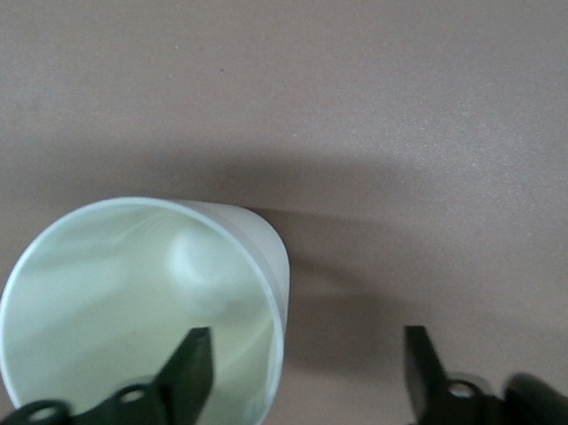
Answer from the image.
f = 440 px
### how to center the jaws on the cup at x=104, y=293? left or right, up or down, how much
6.6 cm to the left and 2.5 cm up.

